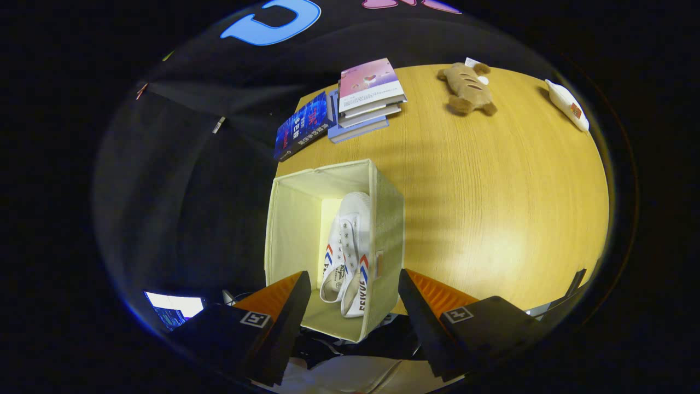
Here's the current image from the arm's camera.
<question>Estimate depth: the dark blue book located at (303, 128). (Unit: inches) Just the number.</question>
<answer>18.9</answer>
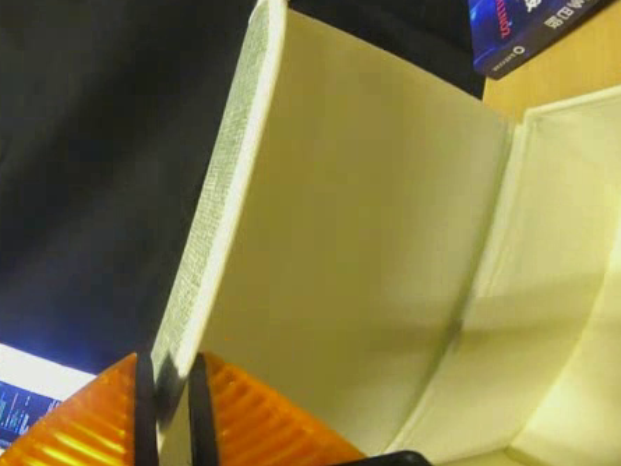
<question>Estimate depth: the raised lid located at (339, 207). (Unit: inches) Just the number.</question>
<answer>7.6</answer>
